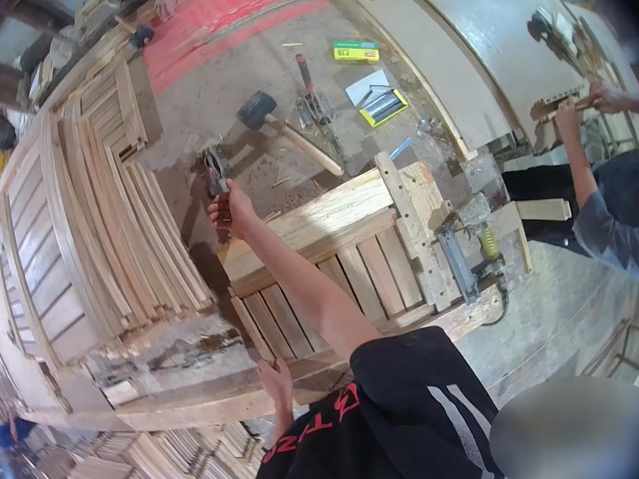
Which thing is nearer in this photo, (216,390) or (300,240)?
(300,240)

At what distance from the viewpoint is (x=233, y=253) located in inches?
23.82

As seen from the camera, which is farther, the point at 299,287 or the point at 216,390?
the point at 216,390

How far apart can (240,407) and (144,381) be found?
394 mm

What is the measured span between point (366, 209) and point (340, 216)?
6.1 centimetres

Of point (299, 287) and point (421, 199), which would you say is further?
point (421, 199)

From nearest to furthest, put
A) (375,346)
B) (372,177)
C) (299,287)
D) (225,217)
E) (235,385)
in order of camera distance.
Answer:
(375,346) → (299,287) → (225,217) → (372,177) → (235,385)

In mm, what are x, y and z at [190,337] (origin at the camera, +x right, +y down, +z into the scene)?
(-376, 289, 676)

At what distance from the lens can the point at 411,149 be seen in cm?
62.1

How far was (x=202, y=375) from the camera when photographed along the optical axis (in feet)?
2.221

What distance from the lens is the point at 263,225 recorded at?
1.485ft

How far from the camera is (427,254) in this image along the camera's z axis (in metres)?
0.600

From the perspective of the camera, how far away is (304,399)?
63.0cm

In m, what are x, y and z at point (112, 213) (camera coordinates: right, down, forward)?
(-0.361, -0.050, 0.361)

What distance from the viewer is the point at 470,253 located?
0.613 meters

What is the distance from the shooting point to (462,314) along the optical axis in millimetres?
599

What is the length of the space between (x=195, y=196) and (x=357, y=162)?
43.5 centimetres

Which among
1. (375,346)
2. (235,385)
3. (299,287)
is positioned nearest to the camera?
(375,346)

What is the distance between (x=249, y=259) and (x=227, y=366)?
35.0 cm

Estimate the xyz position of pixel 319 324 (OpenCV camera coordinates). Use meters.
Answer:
(0.002, 0.125, 0.375)

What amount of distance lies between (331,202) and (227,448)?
151.5cm

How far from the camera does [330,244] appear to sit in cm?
61.0

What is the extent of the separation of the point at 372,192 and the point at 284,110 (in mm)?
307
